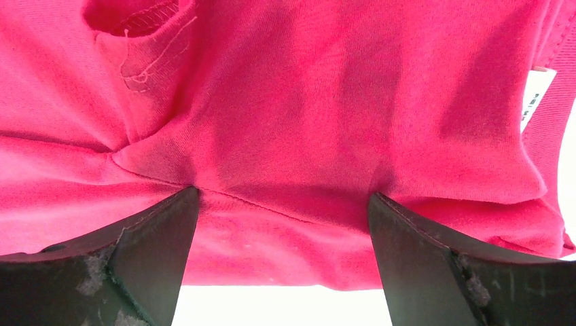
Query: Tell me the sideways offset of the neck label at <533, 102> relative to the end effector. Use m. Tell me briefly.
Result: Probably 0.101 metres right.
Query: Along the line the hand is pointing, how far ahead of the fingertips does the neck label at <533, 102> lie? Use m. Tell me briefly.
Result: Approximately 0.012 metres.
